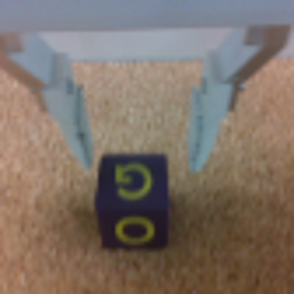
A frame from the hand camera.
Q1. For my lab report, what is the width of the dark lettered block?
A1. approximately 3.3 centimetres

Q2. How much length does the dark lettered block have?
A2. approximately 4.6 centimetres

